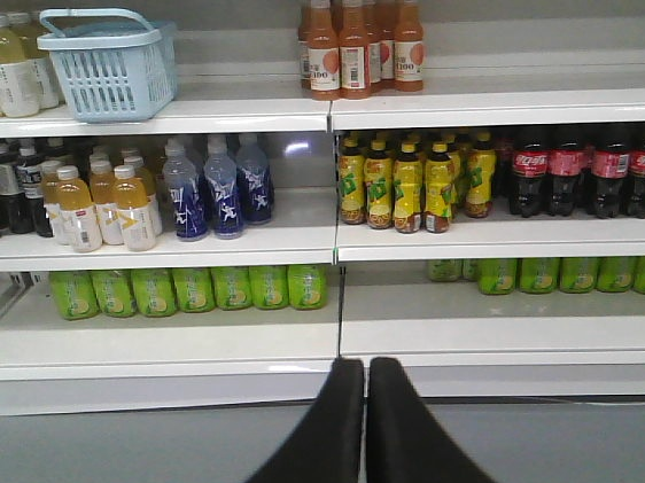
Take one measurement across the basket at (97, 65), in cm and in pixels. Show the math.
Real size ~ 24.8 cm
Endpoints: (54, 66), (175, 64)
Size in pixels = sqrt((175 - 54)**2 + (66 - 64)**2) = 121 px
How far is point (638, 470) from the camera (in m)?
1.22
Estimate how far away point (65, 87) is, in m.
1.05
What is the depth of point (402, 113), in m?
1.11
